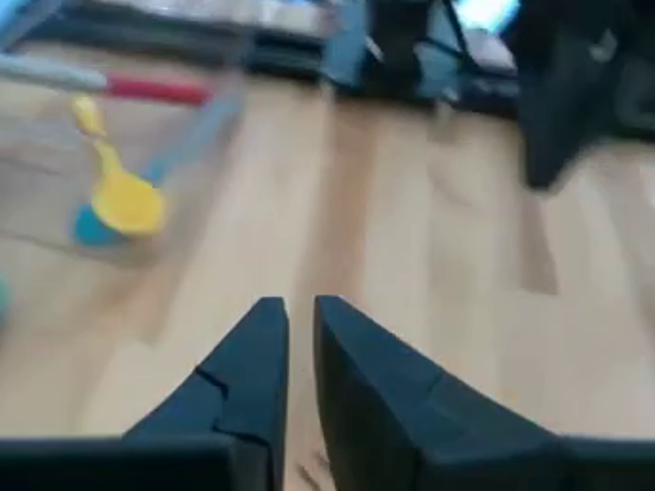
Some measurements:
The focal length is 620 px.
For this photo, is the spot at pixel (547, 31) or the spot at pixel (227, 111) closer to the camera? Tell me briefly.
Should be the spot at pixel (547, 31).
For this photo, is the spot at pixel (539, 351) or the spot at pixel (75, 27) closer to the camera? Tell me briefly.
Should be the spot at pixel (539, 351).
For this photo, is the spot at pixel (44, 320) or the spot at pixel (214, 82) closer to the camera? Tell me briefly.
Should be the spot at pixel (44, 320).
